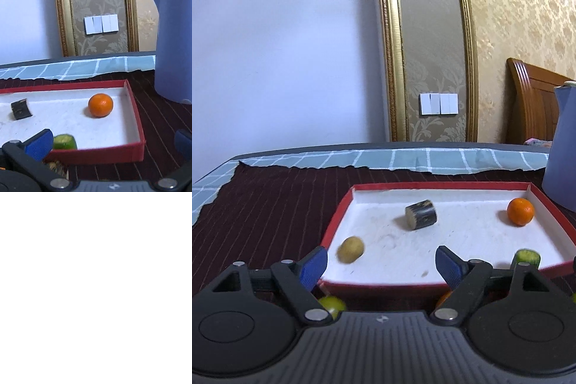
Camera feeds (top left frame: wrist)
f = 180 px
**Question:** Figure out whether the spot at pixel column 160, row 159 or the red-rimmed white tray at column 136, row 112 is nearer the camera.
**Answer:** spot at pixel column 160, row 159

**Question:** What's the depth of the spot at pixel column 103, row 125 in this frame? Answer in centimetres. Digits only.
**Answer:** 29.2

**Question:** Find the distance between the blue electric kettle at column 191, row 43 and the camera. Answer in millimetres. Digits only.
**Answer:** 275

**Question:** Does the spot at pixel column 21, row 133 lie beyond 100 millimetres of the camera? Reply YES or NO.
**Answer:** YES

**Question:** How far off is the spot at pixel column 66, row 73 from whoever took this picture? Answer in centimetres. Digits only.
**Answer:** 54.4

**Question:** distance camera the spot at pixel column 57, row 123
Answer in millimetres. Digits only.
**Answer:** 308

